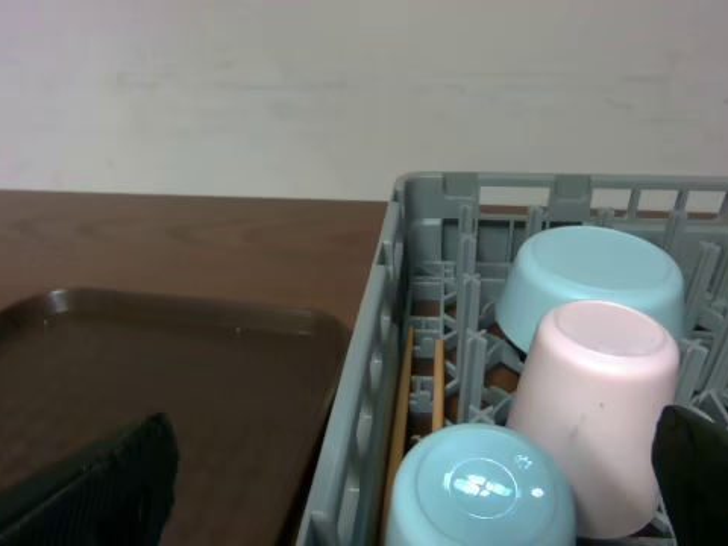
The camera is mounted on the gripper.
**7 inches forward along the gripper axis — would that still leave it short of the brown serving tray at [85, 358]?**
Yes

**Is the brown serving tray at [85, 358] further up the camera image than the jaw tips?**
Yes.

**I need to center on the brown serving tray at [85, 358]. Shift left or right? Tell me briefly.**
Going by the photo, left.

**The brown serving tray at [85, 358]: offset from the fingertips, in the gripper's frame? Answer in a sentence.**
Shift 9.5 inches left, 5.6 inches down and 9.2 inches forward.

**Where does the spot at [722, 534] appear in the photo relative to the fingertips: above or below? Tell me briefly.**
The spot at [722, 534] appears below the fingertips in the photo.

